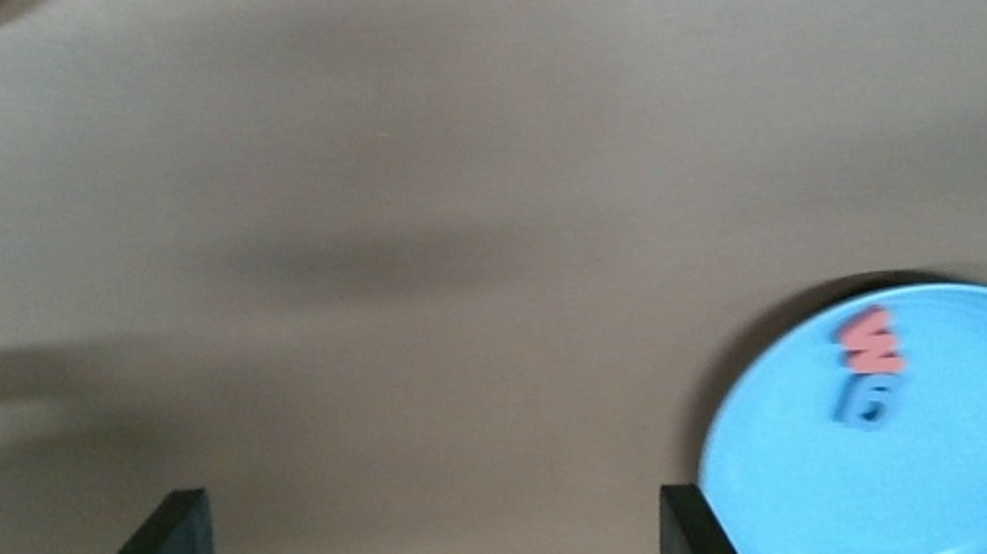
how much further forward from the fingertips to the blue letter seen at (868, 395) ~19.7 centimetres
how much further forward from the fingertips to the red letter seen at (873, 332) ~19.1 centimetres
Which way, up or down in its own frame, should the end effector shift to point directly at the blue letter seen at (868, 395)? down
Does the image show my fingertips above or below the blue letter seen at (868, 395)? below
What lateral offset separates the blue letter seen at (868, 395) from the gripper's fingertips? 19.7 centimetres to the right
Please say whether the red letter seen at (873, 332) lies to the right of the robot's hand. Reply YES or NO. YES
